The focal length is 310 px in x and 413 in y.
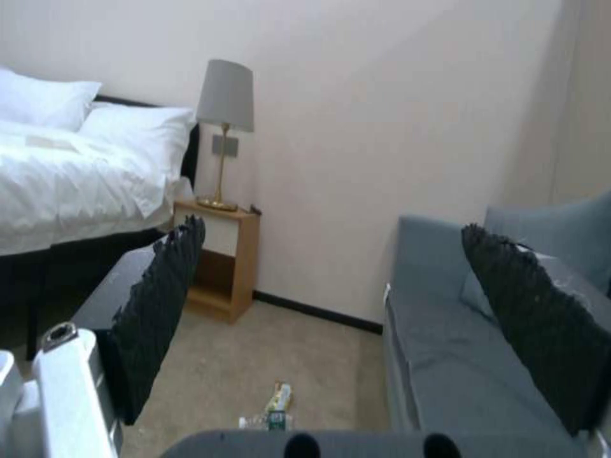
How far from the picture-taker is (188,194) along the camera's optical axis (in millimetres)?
1901

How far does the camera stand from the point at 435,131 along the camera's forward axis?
175.4 centimetres

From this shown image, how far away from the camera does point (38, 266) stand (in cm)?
112.5

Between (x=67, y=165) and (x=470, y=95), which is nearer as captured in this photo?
(x=67, y=165)

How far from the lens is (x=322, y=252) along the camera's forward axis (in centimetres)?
191.7

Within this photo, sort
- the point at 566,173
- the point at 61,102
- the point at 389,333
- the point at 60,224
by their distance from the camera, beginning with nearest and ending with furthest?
the point at 60,224
the point at 389,333
the point at 566,173
the point at 61,102

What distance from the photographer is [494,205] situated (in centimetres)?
172.6

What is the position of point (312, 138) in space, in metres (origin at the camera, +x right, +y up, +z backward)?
(0.039, 0.418, -1.881)

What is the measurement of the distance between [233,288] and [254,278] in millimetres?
288

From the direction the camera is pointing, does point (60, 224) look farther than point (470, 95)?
No

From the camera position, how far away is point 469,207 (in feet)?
5.75

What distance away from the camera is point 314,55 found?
1.84 meters

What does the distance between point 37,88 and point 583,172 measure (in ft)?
9.90

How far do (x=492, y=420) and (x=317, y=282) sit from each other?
1.31 meters

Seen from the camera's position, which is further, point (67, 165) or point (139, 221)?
point (139, 221)

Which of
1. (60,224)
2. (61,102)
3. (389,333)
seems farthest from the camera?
(61,102)

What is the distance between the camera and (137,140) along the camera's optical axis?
1729mm

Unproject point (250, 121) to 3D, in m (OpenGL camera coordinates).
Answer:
(-0.301, 0.444, -1.680)

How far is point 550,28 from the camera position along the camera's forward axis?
1618 millimetres

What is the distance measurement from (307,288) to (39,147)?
137.4cm

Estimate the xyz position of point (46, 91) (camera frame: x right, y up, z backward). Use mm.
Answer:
(-1598, 643, -1901)

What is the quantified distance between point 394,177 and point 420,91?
1.263 feet

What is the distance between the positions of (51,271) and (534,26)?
242.1 centimetres
